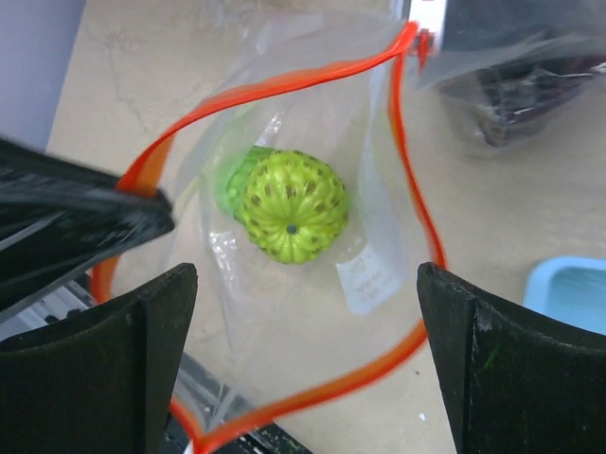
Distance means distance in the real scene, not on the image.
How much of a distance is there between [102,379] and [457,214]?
0.277m

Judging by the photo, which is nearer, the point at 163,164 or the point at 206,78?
the point at 163,164

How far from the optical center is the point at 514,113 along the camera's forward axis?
0.226 metres

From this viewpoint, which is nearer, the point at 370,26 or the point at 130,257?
the point at 370,26

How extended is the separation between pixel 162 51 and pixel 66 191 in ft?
1.273

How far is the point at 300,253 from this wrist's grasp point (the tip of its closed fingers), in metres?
0.100

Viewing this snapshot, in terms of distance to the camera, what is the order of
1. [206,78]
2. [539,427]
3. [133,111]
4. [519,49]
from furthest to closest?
[133,111] > [206,78] > [519,49] > [539,427]

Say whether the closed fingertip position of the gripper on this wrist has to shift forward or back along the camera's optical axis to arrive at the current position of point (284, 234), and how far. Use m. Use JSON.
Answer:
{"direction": "forward", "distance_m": 0.095}

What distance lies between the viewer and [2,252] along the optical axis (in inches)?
4.22

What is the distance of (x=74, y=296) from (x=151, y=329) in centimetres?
47.4

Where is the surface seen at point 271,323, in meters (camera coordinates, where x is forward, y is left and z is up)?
(0.373, 0.038, -0.092)

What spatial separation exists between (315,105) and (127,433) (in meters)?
0.310

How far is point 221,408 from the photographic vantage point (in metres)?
0.403

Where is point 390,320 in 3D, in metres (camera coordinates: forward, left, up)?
(0.324, -0.071, -0.077)

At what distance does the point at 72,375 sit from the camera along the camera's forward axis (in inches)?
2.82

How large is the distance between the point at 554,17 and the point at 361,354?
0.909 ft

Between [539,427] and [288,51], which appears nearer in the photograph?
[539,427]

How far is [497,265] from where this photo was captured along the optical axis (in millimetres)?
288

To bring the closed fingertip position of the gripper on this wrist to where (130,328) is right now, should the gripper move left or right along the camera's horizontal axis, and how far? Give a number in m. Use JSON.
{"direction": "left", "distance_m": 0.045}

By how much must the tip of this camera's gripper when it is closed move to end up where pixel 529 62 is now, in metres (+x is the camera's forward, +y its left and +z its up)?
(0.058, -0.126, 0.112)

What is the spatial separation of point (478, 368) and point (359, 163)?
0.254 meters

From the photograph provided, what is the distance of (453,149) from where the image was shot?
29.9 cm

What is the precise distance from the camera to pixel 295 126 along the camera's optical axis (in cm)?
35.6

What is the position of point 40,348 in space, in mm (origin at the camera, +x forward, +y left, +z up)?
(68, 50, -21)

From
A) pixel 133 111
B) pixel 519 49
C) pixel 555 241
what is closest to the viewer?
pixel 519 49

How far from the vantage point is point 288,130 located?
359 mm

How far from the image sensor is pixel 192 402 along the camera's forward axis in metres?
0.419
